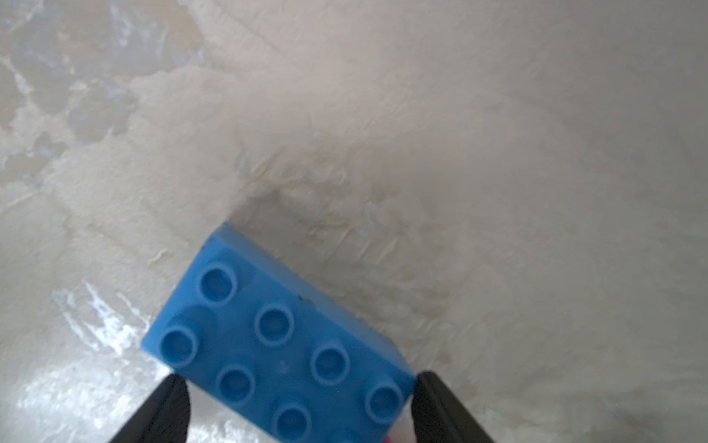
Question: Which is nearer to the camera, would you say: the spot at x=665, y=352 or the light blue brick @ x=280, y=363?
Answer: Pretty sure it's the light blue brick @ x=280, y=363.

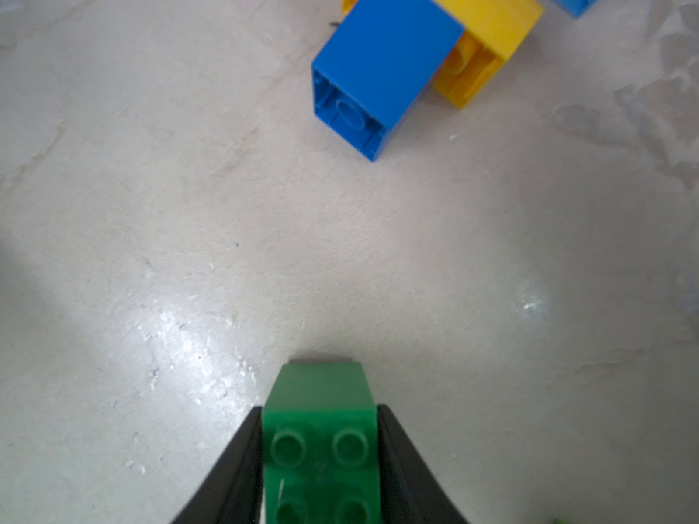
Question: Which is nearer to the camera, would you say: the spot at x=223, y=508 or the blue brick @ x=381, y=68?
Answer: Pretty sure it's the spot at x=223, y=508.

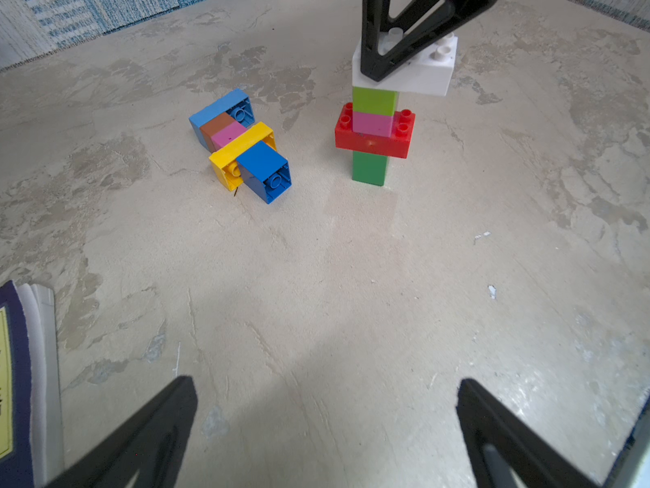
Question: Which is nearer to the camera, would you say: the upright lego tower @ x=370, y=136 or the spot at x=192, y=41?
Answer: Pretty sure it's the upright lego tower @ x=370, y=136.

